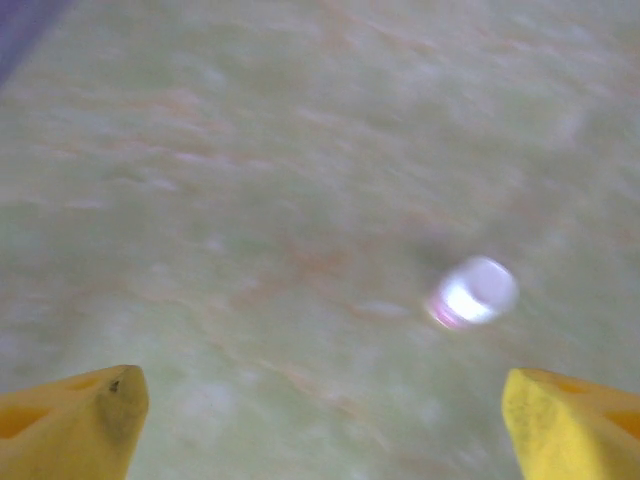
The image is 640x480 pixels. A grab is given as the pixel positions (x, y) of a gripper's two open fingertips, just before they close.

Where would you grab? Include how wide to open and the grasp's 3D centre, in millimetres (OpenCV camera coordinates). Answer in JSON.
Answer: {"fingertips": [[438, 260], [488, 340]], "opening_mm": 50, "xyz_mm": [79, 33, 218]}

